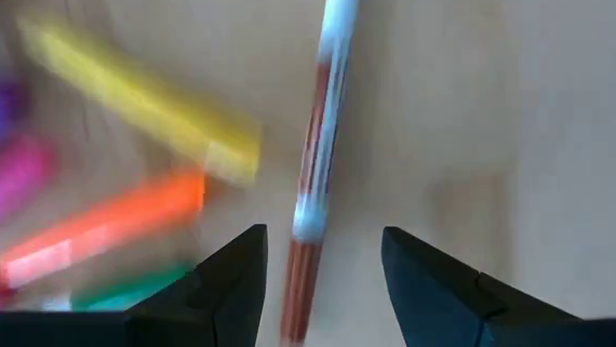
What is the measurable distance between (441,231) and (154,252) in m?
0.10

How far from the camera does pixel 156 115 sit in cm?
10.9

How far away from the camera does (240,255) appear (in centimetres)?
8.0

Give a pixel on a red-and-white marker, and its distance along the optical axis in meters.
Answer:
(313, 203), 0.120 meters

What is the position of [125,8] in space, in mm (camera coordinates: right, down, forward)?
(-58, -53, 111)

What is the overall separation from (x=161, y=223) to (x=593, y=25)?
154 millimetres

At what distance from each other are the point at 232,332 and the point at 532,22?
12.3 centimetres

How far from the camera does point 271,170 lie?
0.396 ft

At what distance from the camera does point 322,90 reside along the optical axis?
4.51 inches

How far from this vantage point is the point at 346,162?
0.12m

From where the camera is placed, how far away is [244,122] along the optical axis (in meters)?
0.12

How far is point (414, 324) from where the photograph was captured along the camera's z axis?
84 mm

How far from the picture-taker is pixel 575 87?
11.5cm

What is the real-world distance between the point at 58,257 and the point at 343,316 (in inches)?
4.31

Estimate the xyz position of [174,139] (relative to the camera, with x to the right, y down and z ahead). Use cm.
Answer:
(-4.6, -1.1, 11.9)
